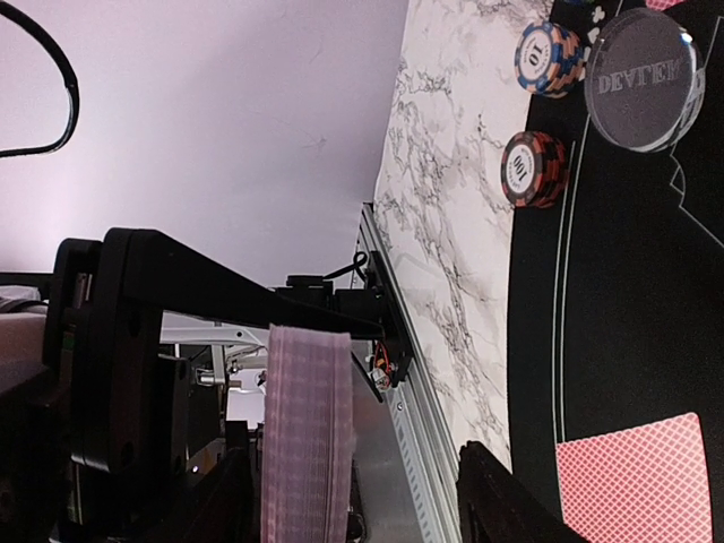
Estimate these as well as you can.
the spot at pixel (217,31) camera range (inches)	17.5
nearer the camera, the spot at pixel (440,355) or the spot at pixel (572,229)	spot at pixel (572,229)
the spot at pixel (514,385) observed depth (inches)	8.4
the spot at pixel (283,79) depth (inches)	19.9
